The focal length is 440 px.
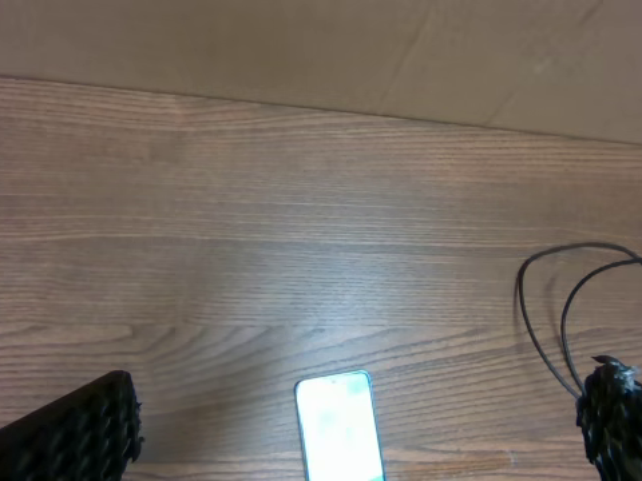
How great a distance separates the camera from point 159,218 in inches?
18.04

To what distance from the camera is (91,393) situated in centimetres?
7.7

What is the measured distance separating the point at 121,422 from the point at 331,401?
37.3cm

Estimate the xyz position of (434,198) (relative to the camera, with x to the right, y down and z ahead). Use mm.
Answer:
(136, -50, 514)

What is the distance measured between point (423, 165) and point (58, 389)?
1.456ft

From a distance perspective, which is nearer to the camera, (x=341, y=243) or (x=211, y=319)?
(x=211, y=319)

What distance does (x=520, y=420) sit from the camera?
463mm

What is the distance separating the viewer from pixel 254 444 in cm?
41.7

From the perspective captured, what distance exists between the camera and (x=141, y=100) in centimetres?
48.7

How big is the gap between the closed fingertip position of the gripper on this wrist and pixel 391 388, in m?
0.381

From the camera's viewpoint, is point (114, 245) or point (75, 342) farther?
point (114, 245)

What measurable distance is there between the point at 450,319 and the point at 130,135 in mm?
402

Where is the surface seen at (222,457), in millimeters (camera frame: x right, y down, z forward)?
(-91, 203, 410)

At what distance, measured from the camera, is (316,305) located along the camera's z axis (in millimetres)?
460

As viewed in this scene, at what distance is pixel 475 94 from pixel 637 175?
0.289 meters

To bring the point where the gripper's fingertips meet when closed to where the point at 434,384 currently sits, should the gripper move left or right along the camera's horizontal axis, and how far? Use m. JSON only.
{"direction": "right", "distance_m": 0.116}

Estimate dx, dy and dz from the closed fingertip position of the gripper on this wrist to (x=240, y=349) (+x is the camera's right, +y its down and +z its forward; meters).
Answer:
(-0.085, 0.074, 0.342)

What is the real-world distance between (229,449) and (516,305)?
349 millimetres

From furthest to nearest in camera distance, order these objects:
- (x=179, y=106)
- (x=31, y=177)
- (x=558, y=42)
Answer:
1. (x=179, y=106)
2. (x=31, y=177)
3. (x=558, y=42)

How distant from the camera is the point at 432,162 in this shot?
52.7 centimetres

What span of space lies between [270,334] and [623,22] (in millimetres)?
448

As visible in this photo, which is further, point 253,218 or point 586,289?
point 586,289

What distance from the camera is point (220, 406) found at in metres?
0.421

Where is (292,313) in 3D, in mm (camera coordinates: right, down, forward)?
(-29, 76, 454)

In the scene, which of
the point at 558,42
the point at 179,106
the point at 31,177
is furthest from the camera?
the point at 179,106

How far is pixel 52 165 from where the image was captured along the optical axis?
45.5 cm

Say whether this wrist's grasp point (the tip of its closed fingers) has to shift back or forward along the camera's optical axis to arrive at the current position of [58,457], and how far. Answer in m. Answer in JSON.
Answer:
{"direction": "back", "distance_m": 0.030}
